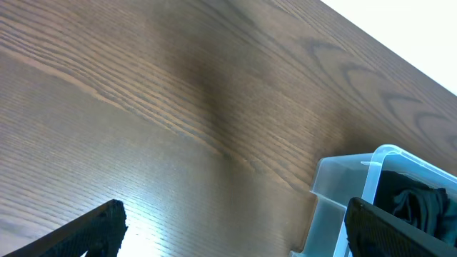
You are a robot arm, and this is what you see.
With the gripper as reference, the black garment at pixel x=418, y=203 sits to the right.
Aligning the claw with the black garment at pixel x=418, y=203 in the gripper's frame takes 227 mm right and 130 mm down.
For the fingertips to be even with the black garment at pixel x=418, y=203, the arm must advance 138 mm.
